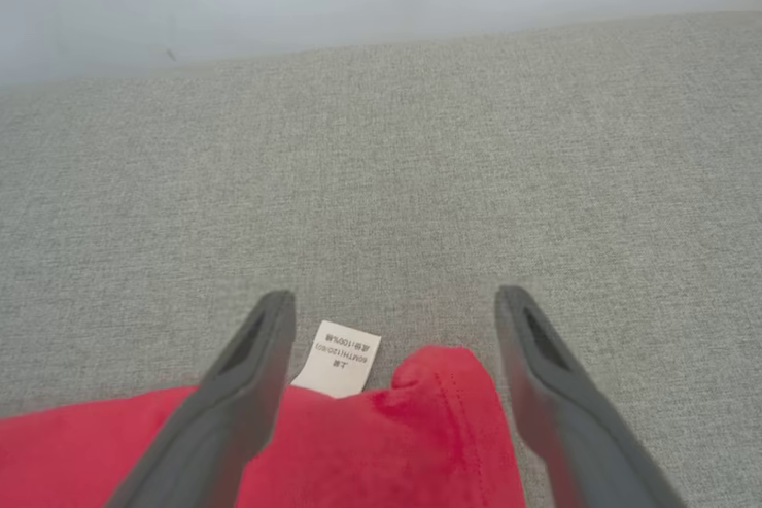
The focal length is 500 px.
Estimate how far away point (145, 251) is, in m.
0.226
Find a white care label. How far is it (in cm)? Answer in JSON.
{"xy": [337, 359], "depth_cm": 19.9}
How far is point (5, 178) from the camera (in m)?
0.250
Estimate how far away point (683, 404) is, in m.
0.190
